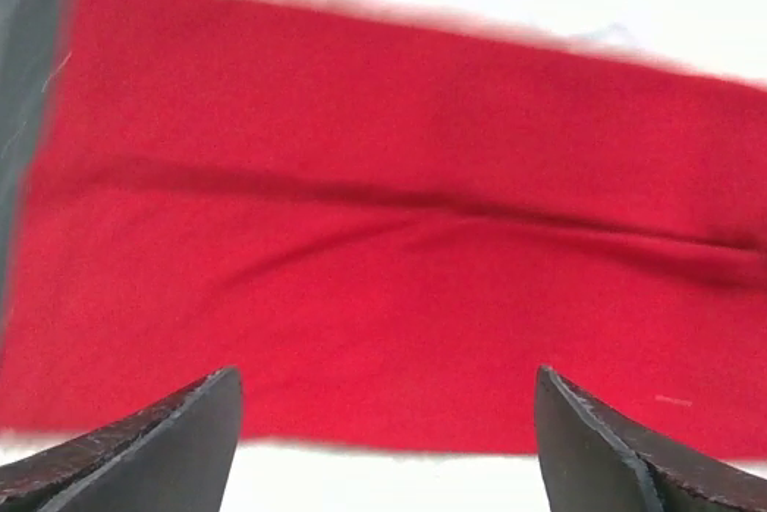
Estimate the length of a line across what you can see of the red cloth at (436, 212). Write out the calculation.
Actual size ≈ 23.4 cm
Edges: (425, 449), (445, 34)
Apparent size = sqrt((445 - 425)^2 + (449 - 34)^2) = 415 px
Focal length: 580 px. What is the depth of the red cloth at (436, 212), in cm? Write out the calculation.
Distance from the camera = focal length * actual size / apparent size = 580 * 23.4 / 415 = 32.7 cm
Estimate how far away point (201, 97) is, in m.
0.302
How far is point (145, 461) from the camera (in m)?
0.096
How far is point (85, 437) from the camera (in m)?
0.099
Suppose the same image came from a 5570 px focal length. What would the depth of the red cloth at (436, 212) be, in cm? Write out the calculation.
Distance from the camera = focal length * actual size / apparent size = 5570 * 23.4 / 415 = 314.1 cm
